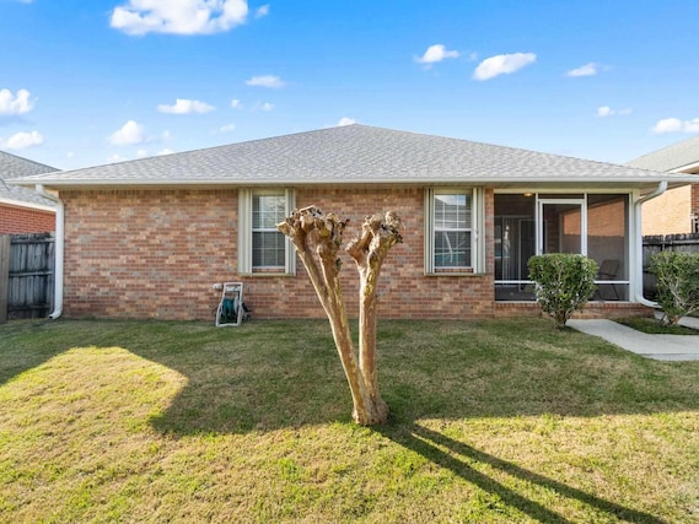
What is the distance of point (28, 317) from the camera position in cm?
816

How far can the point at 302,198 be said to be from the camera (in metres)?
7.67

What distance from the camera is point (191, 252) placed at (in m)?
7.71

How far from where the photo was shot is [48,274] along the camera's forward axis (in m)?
8.35

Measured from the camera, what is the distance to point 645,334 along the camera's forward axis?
6.13m

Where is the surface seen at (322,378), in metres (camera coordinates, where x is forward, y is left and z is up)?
(4.21, 0.31, -1.34)

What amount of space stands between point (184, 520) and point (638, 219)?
933cm

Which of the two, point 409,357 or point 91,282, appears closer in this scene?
point 409,357

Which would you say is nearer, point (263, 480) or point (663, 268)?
point (263, 480)

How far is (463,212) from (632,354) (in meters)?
3.78

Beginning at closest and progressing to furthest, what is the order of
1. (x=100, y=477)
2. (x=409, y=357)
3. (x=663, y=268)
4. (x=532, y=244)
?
(x=100, y=477) → (x=409, y=357) → (x=663, y=268) → (x=532, y=244)

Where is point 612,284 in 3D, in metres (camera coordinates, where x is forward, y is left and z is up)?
(8.11, -5.87, -0.49)

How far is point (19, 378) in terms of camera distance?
4.33 m

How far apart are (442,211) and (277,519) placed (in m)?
6.43

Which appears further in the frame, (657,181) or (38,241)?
(38,241)

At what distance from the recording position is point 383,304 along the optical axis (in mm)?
7590

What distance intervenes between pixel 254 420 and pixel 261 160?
21.2 ft

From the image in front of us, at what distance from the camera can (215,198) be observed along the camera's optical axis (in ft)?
25.2

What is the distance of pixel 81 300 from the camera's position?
25.6ft

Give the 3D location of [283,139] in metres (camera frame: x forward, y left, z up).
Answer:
(10.37, 1.87, 3.47)

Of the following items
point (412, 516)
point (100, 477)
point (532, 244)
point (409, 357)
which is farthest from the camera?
point (532, 244)

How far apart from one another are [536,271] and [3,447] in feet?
23.8

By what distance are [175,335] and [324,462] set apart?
452 cm
